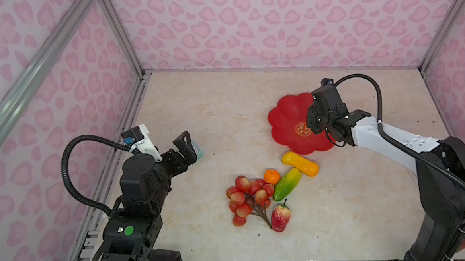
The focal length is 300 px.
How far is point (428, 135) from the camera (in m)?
1.039
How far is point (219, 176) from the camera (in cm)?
93.5
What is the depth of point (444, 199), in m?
0.478
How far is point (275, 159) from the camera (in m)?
0.976
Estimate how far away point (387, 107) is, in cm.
111.5
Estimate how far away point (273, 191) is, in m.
0.862
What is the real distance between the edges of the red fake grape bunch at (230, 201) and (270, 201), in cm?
11.5
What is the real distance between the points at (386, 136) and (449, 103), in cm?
68.9
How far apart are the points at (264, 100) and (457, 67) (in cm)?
71.3
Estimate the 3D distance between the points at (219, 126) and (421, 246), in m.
0.691
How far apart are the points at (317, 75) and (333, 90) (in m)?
0.500
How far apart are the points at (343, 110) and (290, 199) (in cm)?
33.2
